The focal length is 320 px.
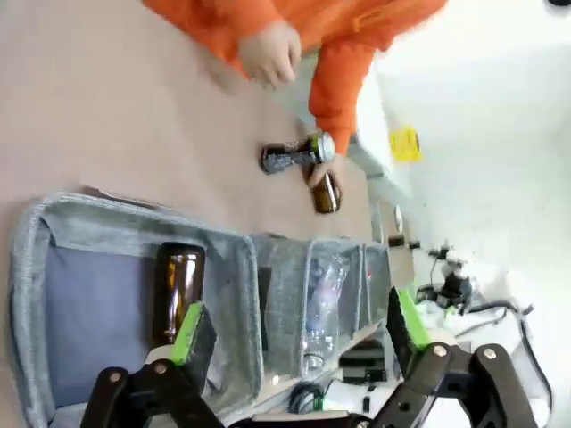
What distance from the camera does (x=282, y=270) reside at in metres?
0.458

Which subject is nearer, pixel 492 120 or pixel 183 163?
pixel 183 163

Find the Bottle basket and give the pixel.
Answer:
(31,259)

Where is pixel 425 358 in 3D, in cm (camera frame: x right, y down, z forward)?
(4.3, 4.3, 8.7)

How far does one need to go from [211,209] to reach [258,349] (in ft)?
0.670

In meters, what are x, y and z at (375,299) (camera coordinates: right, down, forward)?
(0.294, 0.265, 1.018)

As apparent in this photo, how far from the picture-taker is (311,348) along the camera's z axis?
18.19 inches

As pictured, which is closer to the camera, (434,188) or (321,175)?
(321,175)

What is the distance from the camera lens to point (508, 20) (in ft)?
4.000

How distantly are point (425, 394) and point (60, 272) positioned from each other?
307 millimetres

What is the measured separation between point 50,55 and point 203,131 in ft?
0.834

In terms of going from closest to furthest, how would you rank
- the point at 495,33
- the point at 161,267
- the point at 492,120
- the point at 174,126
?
1. the point at 161,267
2. the point at 174,126
3. the point at 495,33
4. the point at 492,120

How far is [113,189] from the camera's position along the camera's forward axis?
1.056ft

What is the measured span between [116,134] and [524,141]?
345.9 centimetres

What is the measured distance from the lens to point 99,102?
311 mm

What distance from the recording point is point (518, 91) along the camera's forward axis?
1.821m

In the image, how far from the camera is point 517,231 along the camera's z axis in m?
2.603

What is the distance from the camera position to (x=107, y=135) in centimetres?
32.0
